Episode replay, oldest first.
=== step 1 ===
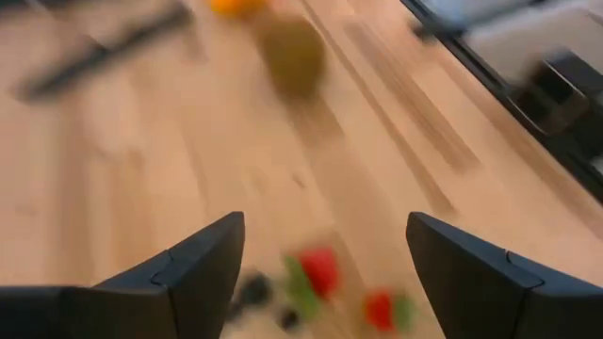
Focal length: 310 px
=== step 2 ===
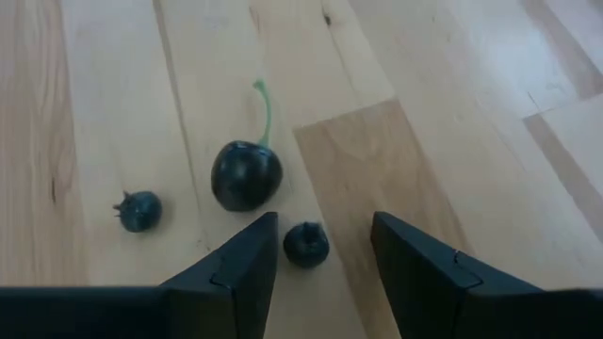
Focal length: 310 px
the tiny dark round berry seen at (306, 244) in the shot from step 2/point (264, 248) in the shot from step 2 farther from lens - the tiny dark round berry seen at (306, 244) in the shot from step 2
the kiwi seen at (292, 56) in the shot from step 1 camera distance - 26.8 cm
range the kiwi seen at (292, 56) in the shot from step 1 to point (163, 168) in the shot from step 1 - 15.1 cm
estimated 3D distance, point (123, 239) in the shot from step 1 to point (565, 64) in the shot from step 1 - 38.2 cm
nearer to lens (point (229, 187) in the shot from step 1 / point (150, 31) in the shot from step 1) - point (229, 187) in the shot from step 1
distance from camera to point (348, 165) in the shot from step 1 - 25.8 cm
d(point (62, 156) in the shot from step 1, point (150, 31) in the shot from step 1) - 17.5 cm
